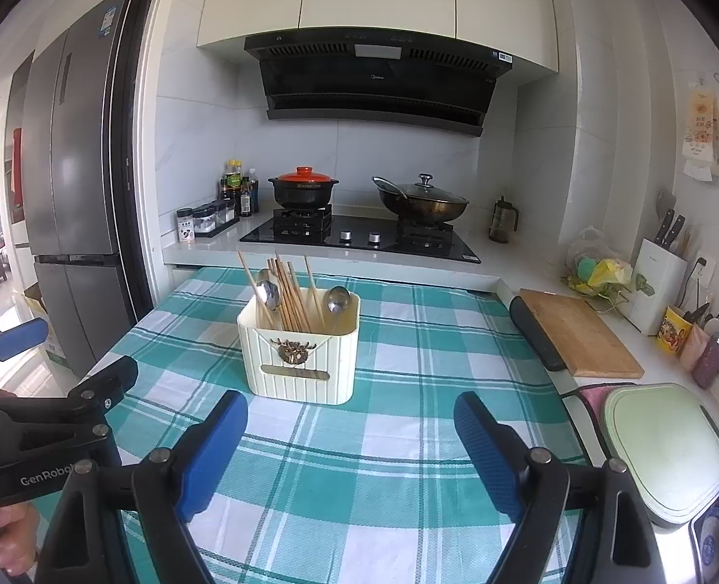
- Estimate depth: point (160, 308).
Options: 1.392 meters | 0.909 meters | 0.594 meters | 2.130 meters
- 0.594 meters
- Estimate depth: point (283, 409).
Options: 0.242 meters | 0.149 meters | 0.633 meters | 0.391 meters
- 0.391 meters
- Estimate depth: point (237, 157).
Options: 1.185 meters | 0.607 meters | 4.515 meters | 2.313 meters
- 1.185 meters
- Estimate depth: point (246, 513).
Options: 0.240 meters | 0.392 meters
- 0.240 meters
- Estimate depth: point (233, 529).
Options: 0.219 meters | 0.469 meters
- 0.219 meters
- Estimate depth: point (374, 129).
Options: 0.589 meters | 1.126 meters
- 1.126 meters
